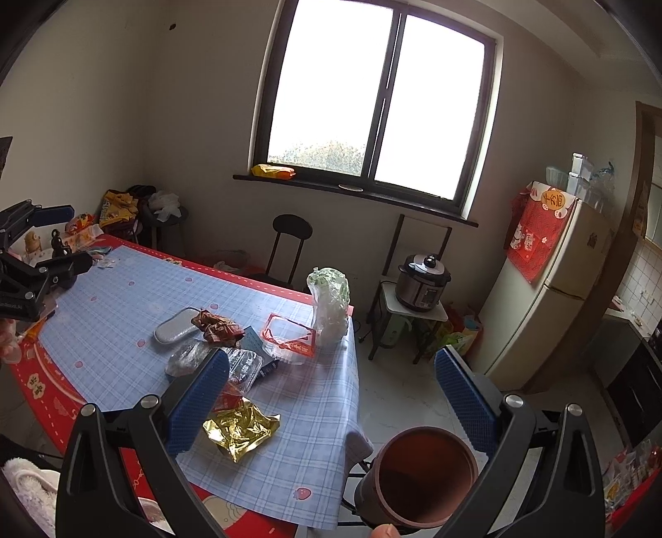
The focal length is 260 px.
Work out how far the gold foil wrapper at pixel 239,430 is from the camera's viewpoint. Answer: By my estimate, the gold foil wrapper at pixel 239,430 is 392 millimeters from the camera.
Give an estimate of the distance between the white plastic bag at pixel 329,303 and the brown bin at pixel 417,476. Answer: From the white plastic bag at pixel 329,303 to the brown bin at pixel 417,476 it is 544 millimeters.
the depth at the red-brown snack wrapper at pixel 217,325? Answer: From the viewpoint of this photo, the red-brown snack wrapper at pixel 217,325 is 486 millimeters away.
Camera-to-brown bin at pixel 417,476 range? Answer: The brown bin at pixel 417,476 appears at a camera distance of 500 millimeters.
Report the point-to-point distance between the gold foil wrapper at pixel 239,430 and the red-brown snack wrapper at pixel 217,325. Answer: As the crow flies, the gold foil wrapper at pixel 239,430 to the red-brown snack wrapper at pixel 217,325 is 219 millimeters.
